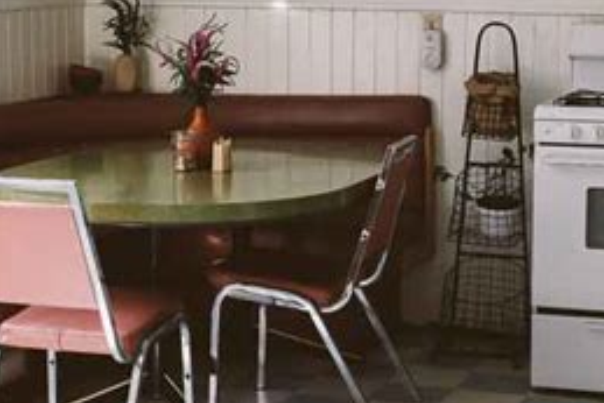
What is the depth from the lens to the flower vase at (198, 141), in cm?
509.8
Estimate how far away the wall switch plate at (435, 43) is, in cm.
622.3
